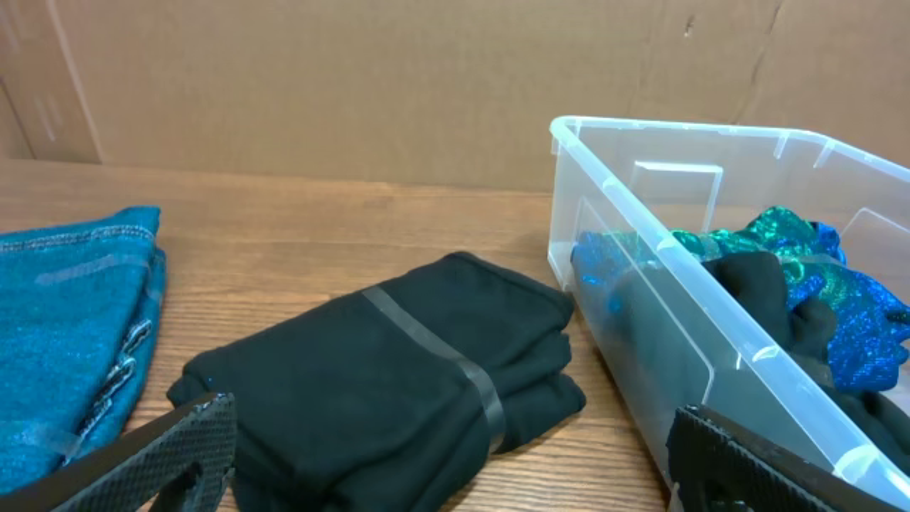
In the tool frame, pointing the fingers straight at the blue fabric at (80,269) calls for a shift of 10.5 inches to the left and 3.1 inches down.
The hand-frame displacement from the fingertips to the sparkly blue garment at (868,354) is 10.9 inches to the right, 4.8 inches down and 7.0 inches forward.
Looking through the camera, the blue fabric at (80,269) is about 12.8 inches away.
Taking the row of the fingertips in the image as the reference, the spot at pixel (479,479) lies below it.
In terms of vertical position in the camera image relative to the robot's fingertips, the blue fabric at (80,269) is further up.
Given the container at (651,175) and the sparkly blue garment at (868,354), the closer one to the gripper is the sparkly blue garment.
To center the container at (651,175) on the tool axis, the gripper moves 7.5 inches to the right and 2.1 inches down.
